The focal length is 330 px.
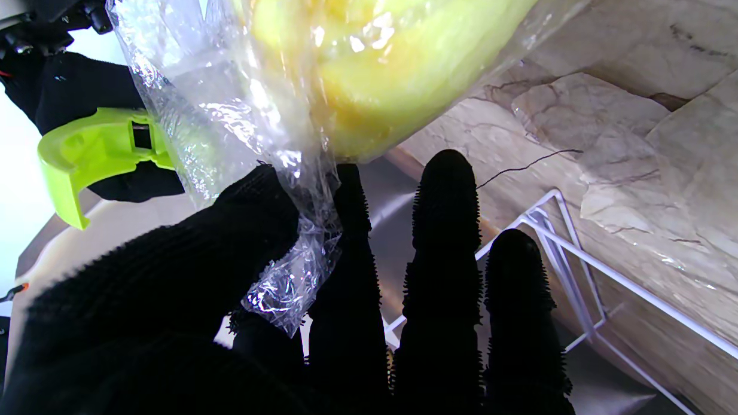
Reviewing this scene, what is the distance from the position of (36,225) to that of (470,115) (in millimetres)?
1310

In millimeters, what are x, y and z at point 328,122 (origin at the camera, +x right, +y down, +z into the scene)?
(-13, -26, 100)

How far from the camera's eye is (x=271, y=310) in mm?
104

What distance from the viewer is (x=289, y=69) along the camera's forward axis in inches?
3.54

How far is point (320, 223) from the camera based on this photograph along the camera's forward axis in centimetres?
10.0

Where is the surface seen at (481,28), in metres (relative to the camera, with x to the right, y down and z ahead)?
(0.028, -0.045, 0.084)

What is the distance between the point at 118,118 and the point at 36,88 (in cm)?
8.1

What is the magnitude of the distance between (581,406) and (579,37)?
0.432 m

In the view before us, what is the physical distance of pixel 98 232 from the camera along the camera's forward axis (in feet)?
2.746

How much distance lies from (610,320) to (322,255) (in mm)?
389

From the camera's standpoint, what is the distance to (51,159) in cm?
13.7

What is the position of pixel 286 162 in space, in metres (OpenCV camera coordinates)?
(-0.024, -0.013, 0.093)

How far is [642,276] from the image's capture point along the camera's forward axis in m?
0.222

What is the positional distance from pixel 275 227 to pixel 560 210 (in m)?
0.238

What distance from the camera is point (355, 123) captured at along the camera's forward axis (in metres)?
0.101

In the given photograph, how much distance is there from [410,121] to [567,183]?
157mm

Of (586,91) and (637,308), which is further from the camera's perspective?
(637,308)

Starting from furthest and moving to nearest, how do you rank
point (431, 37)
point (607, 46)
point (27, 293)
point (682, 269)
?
point (27, 293)
point (682, 269)
point (607, 46)
point (431, 37)

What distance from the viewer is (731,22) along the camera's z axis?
86mm

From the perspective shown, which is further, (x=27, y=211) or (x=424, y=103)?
(x=27, y=211)

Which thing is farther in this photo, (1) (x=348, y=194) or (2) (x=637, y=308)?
(2) (x=637, y=308)

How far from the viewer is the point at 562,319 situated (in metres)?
0.424

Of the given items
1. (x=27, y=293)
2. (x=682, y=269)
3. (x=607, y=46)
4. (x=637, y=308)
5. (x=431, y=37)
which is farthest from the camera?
(x=27, y=293)
